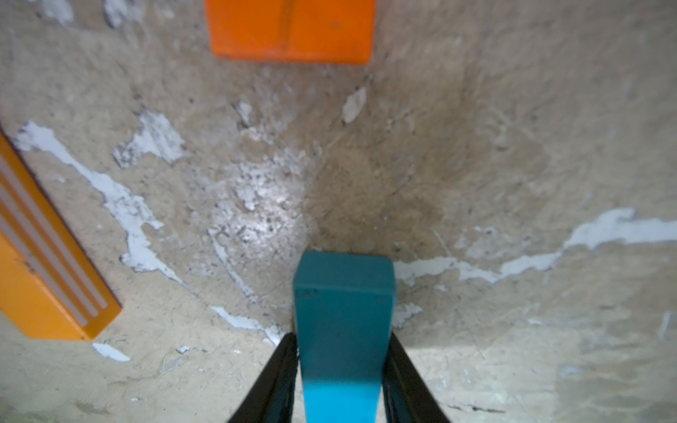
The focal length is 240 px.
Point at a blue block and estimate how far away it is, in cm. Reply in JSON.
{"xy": [344, 285], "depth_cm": 6.7}
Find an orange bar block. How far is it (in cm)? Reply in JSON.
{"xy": [57, 300], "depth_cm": 7.8}
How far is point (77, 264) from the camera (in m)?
0.08
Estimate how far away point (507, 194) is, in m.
0.06
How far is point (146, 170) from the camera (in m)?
0.07
